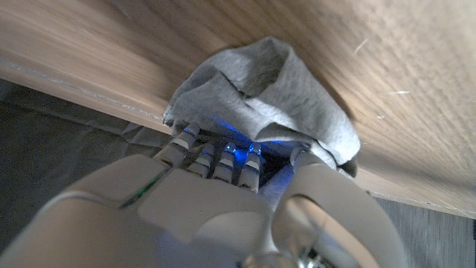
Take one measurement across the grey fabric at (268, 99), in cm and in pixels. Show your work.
Real size ≈ 5.4 cm
Endpoints: (259, 142), (282, 41)
Size in pixels = √((282 − 259)² + (142 − 41)²) = 104 px
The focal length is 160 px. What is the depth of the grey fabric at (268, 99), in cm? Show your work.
Depth = focal length × real size / size in pixels = 160 × 5.4 / 104 = 8.3 cm
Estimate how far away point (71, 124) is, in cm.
46.4
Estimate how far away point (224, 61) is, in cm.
8.2
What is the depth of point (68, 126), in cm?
46.2
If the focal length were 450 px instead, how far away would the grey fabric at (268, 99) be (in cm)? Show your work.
Depth = focal length × real size / size in pixels = 450 × 5.4 / 104 = 23.4 cm
